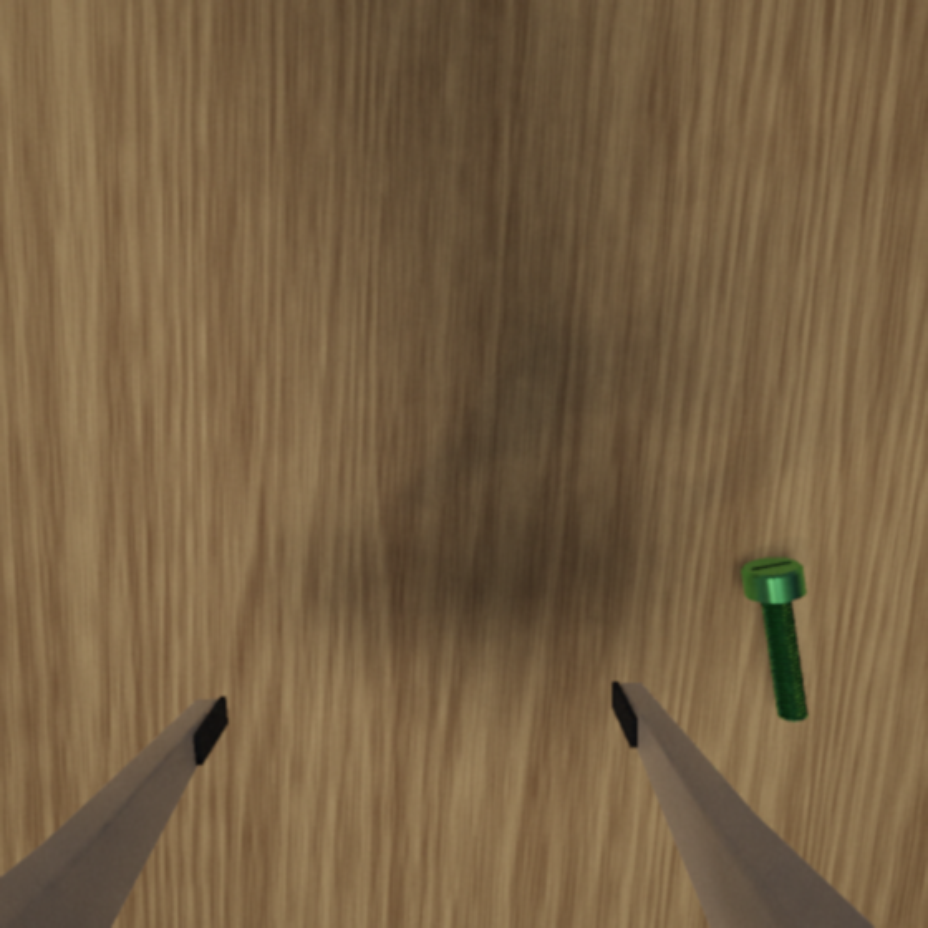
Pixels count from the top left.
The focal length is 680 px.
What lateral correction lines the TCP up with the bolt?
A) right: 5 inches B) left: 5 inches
A
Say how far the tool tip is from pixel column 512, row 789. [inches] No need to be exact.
4 inches.
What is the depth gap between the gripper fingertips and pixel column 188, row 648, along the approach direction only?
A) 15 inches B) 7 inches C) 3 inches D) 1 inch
C
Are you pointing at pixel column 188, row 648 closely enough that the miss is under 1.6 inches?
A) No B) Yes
A
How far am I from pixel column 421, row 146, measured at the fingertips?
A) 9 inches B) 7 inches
B
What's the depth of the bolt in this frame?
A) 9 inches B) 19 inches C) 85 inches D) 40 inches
A
